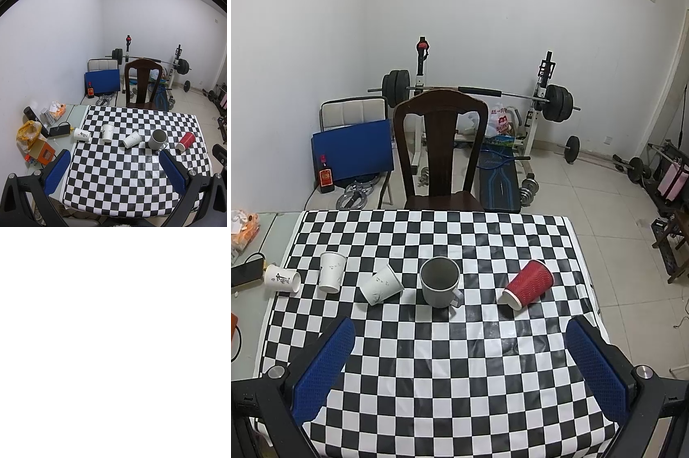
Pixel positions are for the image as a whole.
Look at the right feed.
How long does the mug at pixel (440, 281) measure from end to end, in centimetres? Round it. 11 cm.
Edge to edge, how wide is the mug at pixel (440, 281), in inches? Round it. 3 in.
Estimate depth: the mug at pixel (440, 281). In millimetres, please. 548 mm.
